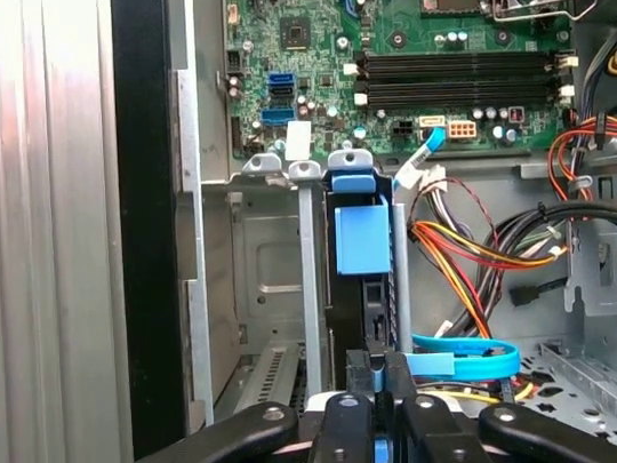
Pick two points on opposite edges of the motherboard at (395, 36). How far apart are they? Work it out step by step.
Real size ~ 24.2 cm
Edge pixels: (226, 36), (569, 36)
Apparent size = 569 - 226 = 343 px
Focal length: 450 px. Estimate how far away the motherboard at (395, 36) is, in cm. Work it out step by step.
Depth = focal length * real size / apparent size = 450 * 24.2 / 343 = 31.7 cm
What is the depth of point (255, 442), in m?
0.096
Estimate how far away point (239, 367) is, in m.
0.316
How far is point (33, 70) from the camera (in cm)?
32.5
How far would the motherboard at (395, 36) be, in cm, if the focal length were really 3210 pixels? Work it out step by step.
Depth = focal length * real size / apparent size = 3210 * 24.2 / 343 = 226.5 cm
